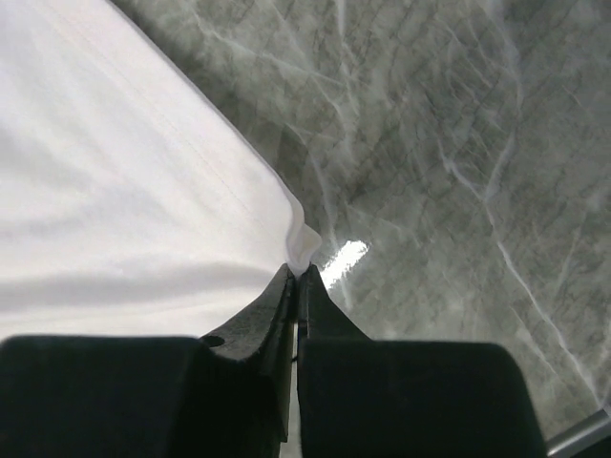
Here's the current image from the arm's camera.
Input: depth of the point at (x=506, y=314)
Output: approximately 0.185 m
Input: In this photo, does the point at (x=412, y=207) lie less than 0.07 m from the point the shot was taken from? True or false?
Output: false
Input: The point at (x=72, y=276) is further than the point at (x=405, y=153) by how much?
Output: approximately 0.038 m
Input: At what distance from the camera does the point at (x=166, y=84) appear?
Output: approximately 0.162 m
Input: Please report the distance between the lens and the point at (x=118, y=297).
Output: approximately 0.203 m
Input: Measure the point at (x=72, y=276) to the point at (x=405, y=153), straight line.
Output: approximately 0.185 m
